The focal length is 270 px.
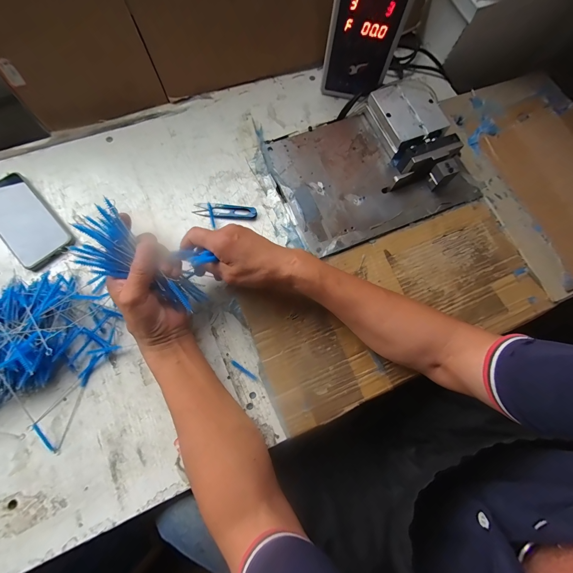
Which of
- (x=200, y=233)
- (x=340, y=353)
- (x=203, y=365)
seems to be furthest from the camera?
(x=340, y=353)

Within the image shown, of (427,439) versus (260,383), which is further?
(427,439)

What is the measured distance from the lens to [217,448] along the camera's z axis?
0.30m

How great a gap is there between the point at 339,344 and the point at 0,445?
0.46m

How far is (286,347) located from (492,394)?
240 millimetres

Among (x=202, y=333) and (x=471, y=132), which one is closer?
(x=202, y=333)

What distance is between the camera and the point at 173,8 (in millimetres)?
430

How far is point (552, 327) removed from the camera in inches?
29.07

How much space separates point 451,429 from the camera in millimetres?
437

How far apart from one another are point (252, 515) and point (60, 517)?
9.97 inches

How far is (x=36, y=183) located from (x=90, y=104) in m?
0.17

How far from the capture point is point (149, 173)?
46.2 centimetres

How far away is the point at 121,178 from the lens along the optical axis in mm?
458

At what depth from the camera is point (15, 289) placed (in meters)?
0.36

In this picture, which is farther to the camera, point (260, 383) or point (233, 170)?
point (233, 170)

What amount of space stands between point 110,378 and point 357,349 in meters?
0.35

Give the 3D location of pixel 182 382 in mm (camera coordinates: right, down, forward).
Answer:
(-125, 115, 326)

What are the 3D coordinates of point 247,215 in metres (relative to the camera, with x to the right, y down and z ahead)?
(-0.063, -0.116, 0.443)

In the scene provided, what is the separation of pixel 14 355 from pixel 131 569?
82.6 cm

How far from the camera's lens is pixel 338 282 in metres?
0.33

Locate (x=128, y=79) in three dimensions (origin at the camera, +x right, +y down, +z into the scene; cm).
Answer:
(-27.5, -35.9, 47.2)

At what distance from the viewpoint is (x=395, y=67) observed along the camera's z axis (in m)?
0.54

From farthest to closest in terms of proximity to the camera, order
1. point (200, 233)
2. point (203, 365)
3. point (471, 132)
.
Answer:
point (471, 132)
point (203, 365)
point (200, 233)
